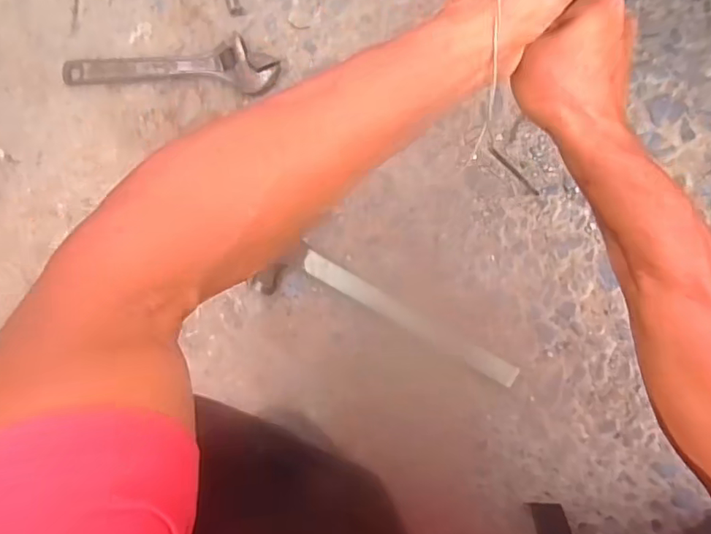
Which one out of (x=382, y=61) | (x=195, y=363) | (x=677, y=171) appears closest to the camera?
(x=382, y=61)

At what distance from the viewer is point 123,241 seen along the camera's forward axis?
25.0 cm

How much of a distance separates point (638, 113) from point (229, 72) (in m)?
0.493

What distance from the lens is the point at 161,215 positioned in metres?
0.254

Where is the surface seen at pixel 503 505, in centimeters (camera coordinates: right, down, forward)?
(18.3, 29.4, 62.7)

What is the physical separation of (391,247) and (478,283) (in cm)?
11.4

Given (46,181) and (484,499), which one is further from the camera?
(46,181)

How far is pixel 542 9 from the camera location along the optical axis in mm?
284

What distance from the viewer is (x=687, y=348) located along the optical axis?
11.61 inches

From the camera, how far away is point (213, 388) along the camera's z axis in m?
0.682

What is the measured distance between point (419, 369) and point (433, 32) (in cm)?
42.6

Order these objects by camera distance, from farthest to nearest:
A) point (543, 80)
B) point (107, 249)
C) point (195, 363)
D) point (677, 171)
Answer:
1. point (195, 363)
2. point (677, 171)
3. point (543, 80)
4. point (107, 249)

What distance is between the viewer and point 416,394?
0.620 metres

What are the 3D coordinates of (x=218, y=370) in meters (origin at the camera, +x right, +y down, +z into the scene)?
(-0.175, 0.134, 0.675)

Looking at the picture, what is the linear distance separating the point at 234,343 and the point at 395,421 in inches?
8.87

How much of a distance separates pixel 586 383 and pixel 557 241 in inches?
6.64

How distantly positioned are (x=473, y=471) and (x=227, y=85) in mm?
564

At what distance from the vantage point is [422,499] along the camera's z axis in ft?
1.993

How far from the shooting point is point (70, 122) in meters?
0.723

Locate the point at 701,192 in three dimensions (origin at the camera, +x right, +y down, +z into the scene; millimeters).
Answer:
(395, -84, 570)

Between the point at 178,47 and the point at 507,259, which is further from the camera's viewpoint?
the point at 178,47

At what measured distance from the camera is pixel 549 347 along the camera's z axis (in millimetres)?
597

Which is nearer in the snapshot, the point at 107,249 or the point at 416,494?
the point at 107,249
